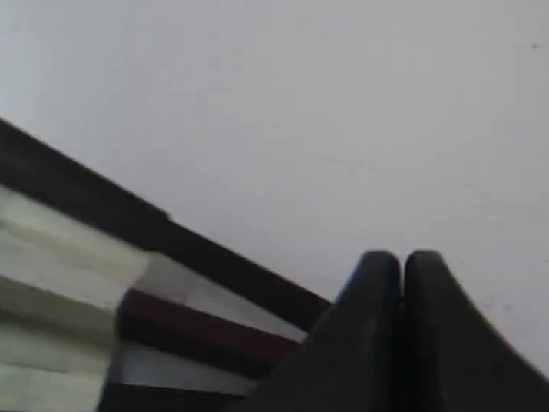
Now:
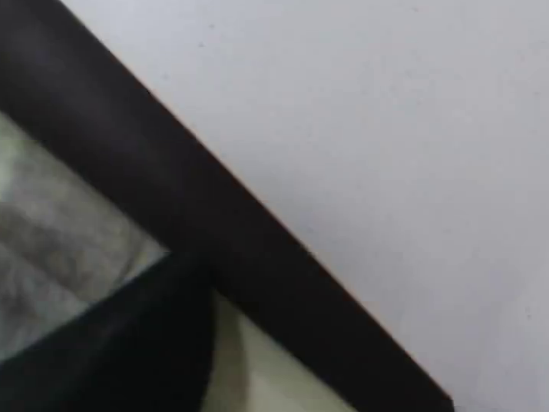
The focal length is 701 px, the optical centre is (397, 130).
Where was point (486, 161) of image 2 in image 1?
[182, 115]
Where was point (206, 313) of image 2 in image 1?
on the gripper
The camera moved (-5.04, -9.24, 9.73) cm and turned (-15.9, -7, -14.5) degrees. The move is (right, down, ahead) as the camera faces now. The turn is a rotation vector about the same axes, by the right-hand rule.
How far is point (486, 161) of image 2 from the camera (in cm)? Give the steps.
Same point in image 1: (182, 115)
Lens distortion: small
With the camera's turn undone = (182, 115) rotated by (15.9, 7, 14.5) degrees = (299, -126)
Disparity in y = -126 - 161 = -287 px
Pixels from centre = -126 - 130 = -256 px
Depth = (focal length × move down - pixels from centre × move ahead) / disparity = (701 × (-9.24) - (-256) × 9.73) / (-287) = (-6477.24 - (-2490.88)) / (-287) = -3986.36 / (-287) = 13.9 cm
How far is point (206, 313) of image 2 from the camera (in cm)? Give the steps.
Same point in image 1: it moves with the camera, so can't triangulate
Depth by eye ≈ 11.6 cm
